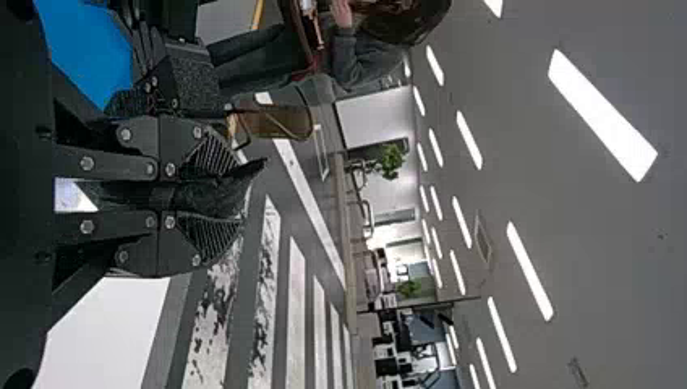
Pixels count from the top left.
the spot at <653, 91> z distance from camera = 6.8 ft
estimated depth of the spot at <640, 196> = 7.7 ft
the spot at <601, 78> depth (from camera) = 8.2 ft
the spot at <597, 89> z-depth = 8.4 ft
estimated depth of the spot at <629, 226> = 8.2 ft
